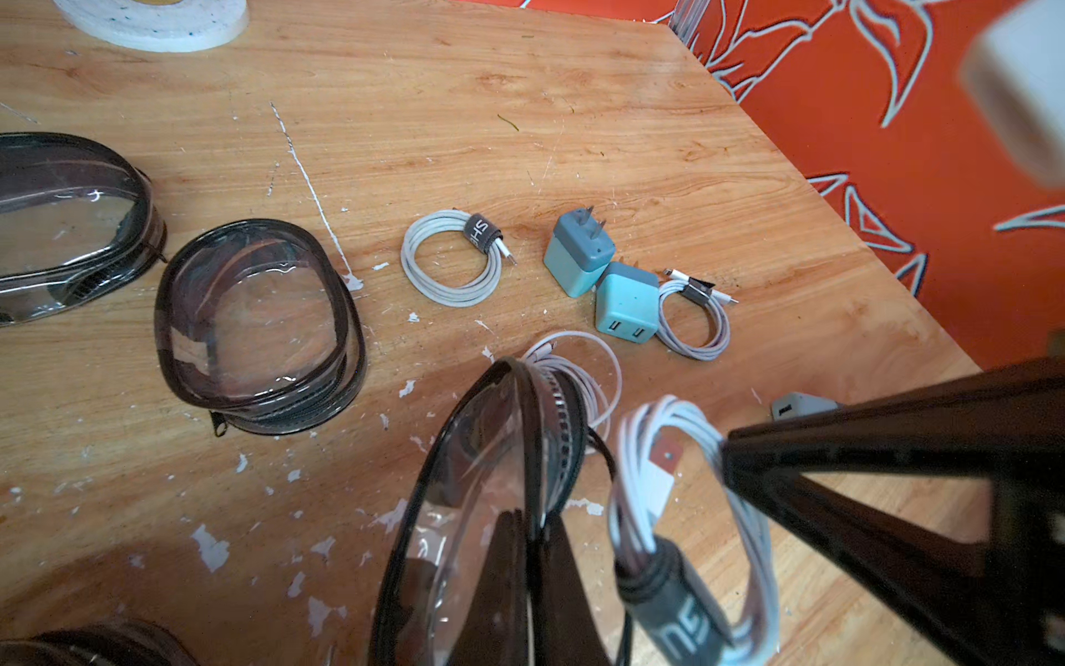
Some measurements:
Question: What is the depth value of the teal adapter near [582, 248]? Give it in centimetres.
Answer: 24.8 cm

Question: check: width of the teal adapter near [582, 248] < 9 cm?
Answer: yes

